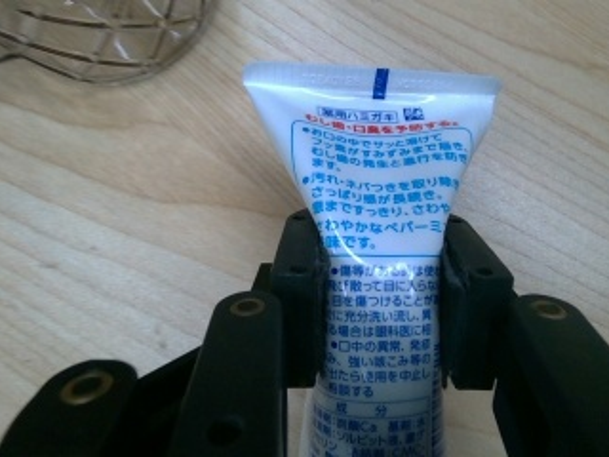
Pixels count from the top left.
nearer the camera? pixel (x=474, y=395) or the white toothpaste tube near (x=379, y=181) The white toothpaste tube near (x=379, y=181) sits closer.
How far away does pixel (x=429, y=296) sit from the point where this was shot? Roughly 7.9 cm.
Looking at this photo, is pixel (x=14, y=101) or pixel (x=313, y=355) farther from where the picture was taken? Pixel (x=14, y=101) sits farther back.
I want to know how far pixel (x=526, y=98) is from the camera. Roughly 12.4 cm.
Relative to the camera, is pixel (x=351, y=417) nearer than pixel (x=94, y=303)? (yes/no) yes
